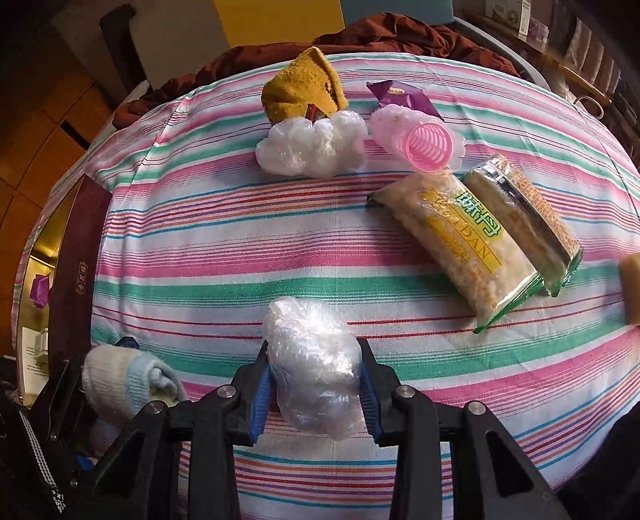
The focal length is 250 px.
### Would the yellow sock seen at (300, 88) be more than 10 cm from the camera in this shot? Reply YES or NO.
YES.

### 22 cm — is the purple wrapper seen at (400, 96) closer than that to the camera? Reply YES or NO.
YES.

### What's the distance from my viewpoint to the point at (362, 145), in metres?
0.139 m.

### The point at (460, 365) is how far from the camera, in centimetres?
10.9 cm.

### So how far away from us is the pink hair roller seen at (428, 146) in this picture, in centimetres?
12.4 cm.

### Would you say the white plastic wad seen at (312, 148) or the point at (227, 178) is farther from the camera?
The point at (227, 178).

